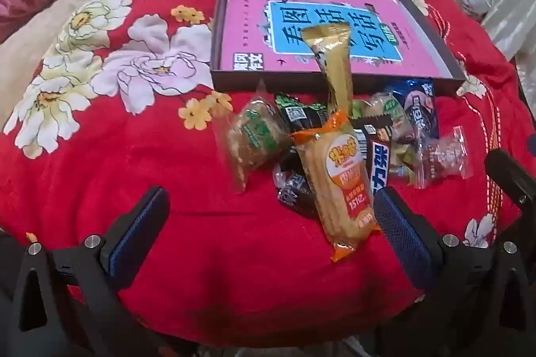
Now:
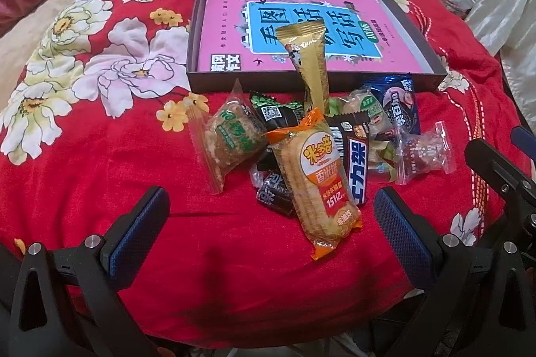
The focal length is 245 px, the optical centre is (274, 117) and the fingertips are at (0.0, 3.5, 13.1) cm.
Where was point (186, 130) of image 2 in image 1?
[209, 128]
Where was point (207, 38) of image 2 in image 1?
[229, 36]
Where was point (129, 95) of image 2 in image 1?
[150, 92]
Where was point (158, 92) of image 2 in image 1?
[181, 89]
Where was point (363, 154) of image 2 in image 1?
[385, 157]
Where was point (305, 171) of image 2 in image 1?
[330, 173]
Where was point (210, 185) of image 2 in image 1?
[232, 184]
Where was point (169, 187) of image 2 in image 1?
[190, 185]
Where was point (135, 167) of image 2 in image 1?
[155, 164]
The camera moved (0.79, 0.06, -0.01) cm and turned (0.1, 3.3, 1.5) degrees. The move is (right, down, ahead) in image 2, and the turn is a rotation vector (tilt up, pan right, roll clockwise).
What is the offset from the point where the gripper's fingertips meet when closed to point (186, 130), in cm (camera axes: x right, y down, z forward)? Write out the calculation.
Same point in image 1: (209, 128)
Lens distortion: small
Corrected for the turn = (209, 128) rotated by (-0.1, -3.3, -1.5) degrees = (194, 131)
Disparity in x = 194 - 186 = 8 px, too small to triangulate
Depth by eye: about 19.4 cm
Right of the camera: about -7.3 cm
Down from the camera: about 1.0 cm
Offset = (right, down, depth) - fingertips = (-7.3, 1.0, 19.4) - (0.0, 3.5, 13.1) = (-7.3, -2.5, 6.3) cm
Between the fingers? no
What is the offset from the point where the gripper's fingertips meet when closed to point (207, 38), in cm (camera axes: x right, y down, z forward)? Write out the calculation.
Same point in image 1: (229, 36)
Lens distortion: small
Corrected for the turn = (229, 36) rotated by (-0.1, -3.3, -1.5) degrees = (212, 37)
Disparity in x = 212 - 207 = 5 px, too small to triangulate
Depth by eye: about 26.6 cm
Right of the camera: about -7.8 cm
Down from the camera: about -9.3 cm
Offset = (right, down, depth) - fingertips = (-7.8, -9.3, 26.6) - (0.0, 3.5, 13.1) = (-7.8, -12.8, 13.5) cm
Between the fingers? no
